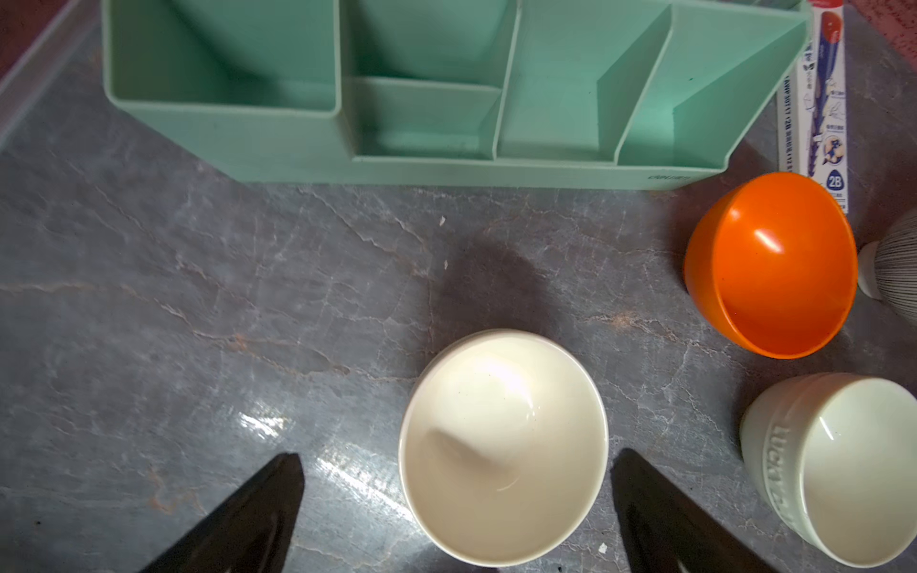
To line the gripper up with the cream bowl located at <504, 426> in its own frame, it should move 3 centimeters right and 8 centimeters down.
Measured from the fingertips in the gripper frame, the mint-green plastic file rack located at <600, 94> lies 10 centimeters right, 10 centimeters up and 18 centimeters forward.
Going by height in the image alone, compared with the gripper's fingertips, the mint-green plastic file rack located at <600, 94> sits higher.
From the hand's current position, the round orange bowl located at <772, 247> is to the right.
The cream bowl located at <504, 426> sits 12 centimeters from the gripper's fingertips.
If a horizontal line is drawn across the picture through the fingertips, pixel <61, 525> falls below it.
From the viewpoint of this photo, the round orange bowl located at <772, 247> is 25 centimeters away.
